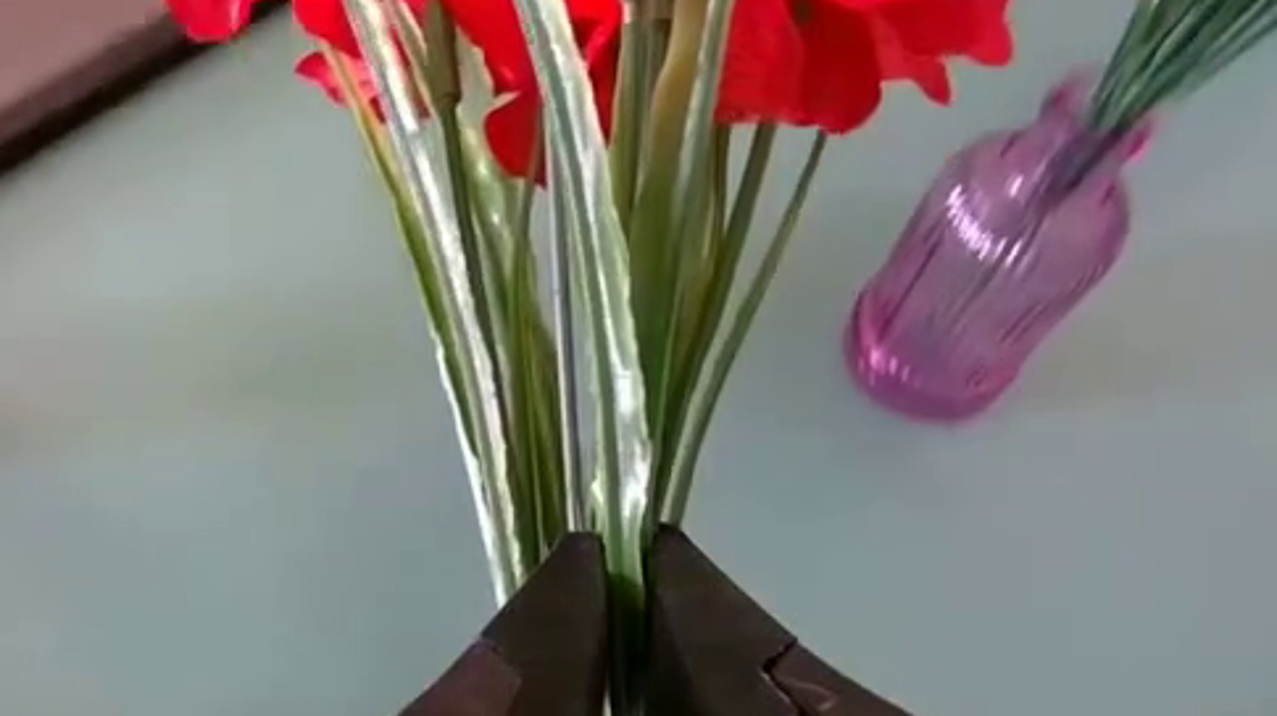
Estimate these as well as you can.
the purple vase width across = 5.6 cm.
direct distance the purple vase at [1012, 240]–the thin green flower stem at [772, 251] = 11.2 cm.
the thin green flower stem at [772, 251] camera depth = 35.8 cm.
